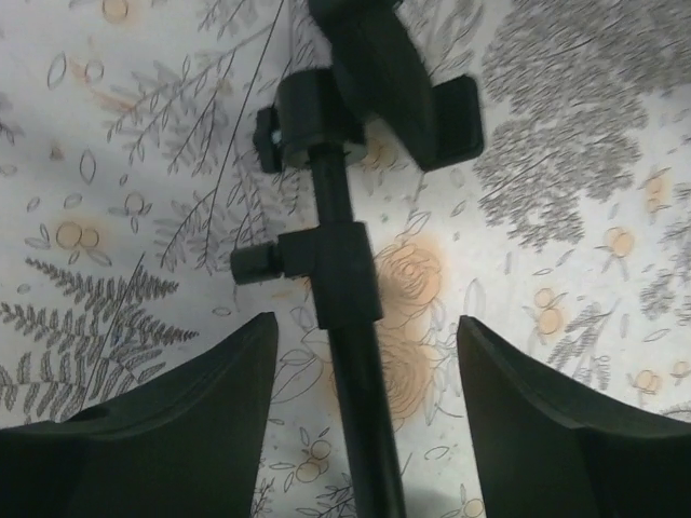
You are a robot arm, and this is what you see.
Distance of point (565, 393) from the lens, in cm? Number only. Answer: 8.2
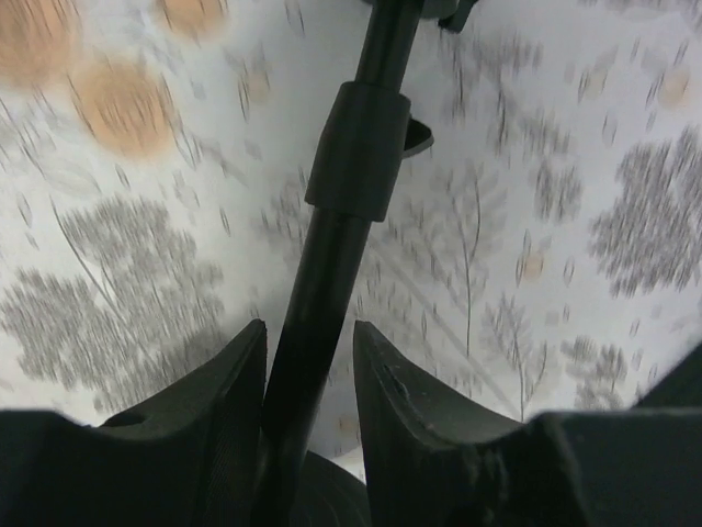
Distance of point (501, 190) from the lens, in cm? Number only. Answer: 16.9
